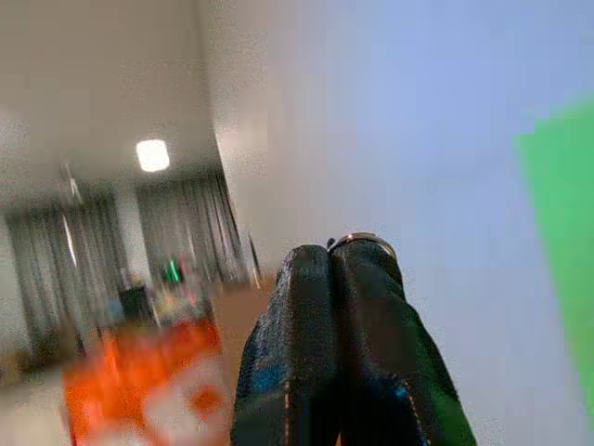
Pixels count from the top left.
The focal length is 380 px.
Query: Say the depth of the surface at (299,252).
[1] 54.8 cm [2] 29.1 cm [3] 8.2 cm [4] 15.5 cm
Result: 3
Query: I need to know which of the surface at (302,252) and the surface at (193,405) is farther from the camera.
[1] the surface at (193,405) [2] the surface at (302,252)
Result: 1
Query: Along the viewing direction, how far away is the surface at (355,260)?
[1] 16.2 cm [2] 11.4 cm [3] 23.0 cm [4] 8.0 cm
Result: 4
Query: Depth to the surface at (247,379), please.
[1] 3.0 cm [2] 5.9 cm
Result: 2
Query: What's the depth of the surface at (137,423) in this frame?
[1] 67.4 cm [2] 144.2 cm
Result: 1
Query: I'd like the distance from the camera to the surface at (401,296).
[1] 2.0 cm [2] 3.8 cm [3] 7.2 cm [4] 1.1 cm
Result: 3
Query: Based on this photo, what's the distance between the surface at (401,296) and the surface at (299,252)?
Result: 2.4 cm.
